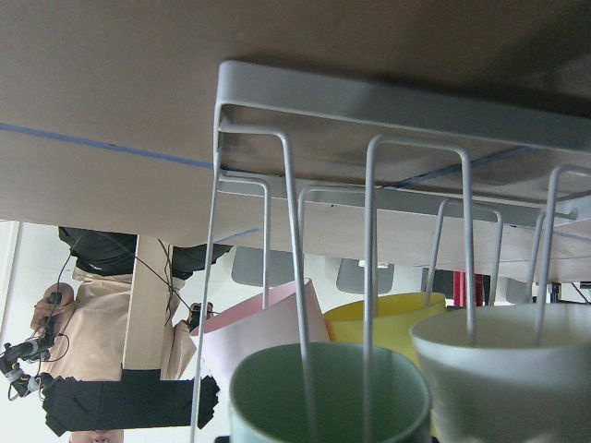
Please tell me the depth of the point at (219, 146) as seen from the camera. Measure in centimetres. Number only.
18.8

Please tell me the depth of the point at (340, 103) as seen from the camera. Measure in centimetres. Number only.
13.9

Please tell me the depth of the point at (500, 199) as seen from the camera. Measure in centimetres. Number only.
29.3

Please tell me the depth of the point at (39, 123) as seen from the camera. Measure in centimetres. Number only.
20.7

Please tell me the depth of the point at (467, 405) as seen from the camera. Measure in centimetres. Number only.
14.2

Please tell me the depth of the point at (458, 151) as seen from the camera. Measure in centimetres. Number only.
18.0

